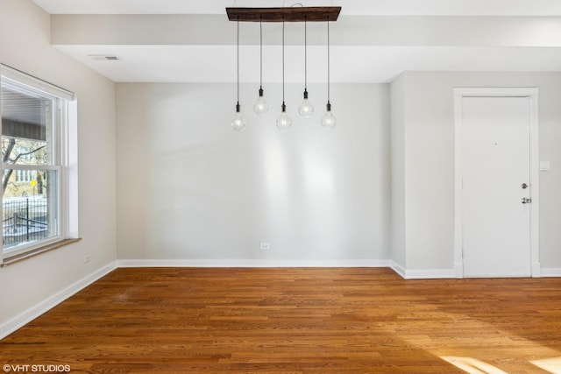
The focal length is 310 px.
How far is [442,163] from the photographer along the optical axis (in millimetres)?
3920

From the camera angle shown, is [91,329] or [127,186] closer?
[91,329]

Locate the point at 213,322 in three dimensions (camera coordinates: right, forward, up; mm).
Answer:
(-590, 2766, -1196)

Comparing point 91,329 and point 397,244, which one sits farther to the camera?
point 397,244

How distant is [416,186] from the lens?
394 cm

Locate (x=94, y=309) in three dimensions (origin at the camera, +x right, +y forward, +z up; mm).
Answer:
(-1808, 3051, -1191)

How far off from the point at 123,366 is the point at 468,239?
12.9 ft

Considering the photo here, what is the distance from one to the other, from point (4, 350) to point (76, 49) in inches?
108

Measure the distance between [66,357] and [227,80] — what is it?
11.2 ft

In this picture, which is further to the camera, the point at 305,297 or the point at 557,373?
the point at 305,297

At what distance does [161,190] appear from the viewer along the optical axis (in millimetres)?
4422

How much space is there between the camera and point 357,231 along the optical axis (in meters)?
4.43

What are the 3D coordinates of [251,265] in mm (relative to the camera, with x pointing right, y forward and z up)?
(-414, 4434, -1113)

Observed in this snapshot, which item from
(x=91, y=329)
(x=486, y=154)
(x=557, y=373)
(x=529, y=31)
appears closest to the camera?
(x=557, y=373)

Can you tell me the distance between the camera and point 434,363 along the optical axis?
7.13 feet

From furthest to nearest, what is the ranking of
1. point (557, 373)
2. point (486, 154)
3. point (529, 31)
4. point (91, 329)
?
point (486, 154)
point (529, 31)
point (91, 329)
point (557, 373)

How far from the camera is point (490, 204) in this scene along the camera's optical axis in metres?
3.95

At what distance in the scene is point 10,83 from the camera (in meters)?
2.68

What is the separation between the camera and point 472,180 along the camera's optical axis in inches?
155

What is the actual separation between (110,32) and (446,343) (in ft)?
13.3

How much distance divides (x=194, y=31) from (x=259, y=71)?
3.16 ft

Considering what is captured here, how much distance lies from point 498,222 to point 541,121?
54.0 inches

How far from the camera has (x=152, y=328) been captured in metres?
2.68
